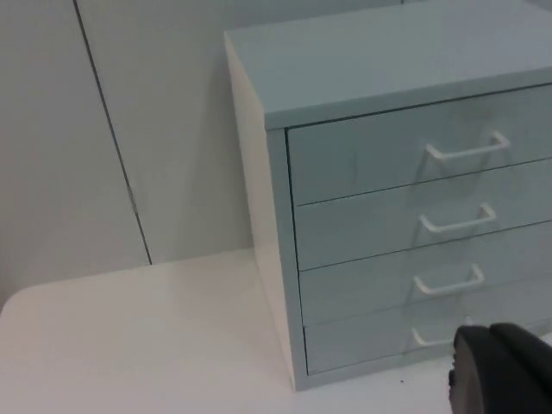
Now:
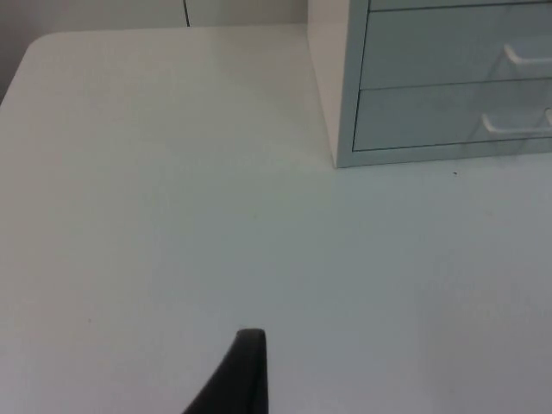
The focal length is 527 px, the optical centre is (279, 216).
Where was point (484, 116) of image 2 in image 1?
[413, 330]
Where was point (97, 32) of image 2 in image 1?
[66, 280]
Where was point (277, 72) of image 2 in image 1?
[232, 298]
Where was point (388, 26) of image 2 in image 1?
[316, 279]
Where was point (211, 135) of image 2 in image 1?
[177, 373]
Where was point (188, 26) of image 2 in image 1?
[150, 264]
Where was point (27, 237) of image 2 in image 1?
out of view
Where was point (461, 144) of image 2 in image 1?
[400, 354]
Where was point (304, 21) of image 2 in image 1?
[252, 245]
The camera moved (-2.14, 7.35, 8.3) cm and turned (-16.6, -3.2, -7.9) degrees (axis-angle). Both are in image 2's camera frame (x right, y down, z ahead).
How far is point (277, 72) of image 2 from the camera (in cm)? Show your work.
Match in image 1: (232, 298)
Lens distortion: small
With the camera's turn undone = (232, 298) rotated by (16.6, 3.2, 7.9) degrees = (261, 139)
Shift in y = 139 − 72 = 67 px
Pixels from centre = 139 − 216 = -77 px
Depth = (focal length × move down − pixels from centre × move ahead) ÷ shift = (527 × 7.35 − (-77) × 8.3) ÷ 67 = (3873.45 − (-639.1)) ÷ 67 = 4512.55 ÷ 67 = 67.4 cm
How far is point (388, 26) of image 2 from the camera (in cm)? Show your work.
Match in image 1: (316, 279)
Lens distortion: small
With the camera's turn undone = (316, 279) rotated by (16.6, 3.2, 7.9) degrees = (348, 132)
Shift in y = 132 − 26 = 106 px
Pixels from centre = 132 − 216 = -84 px
Depth = (focal length × move down − pixels from centre × move ahead) ÷ shift = (527 × 7.35 − (-84) × 8.3) ÷ 106 = (3873.45 − (-697.2)) ÷ 106 = 4570.65 ÷ 106 = 43.1 cm
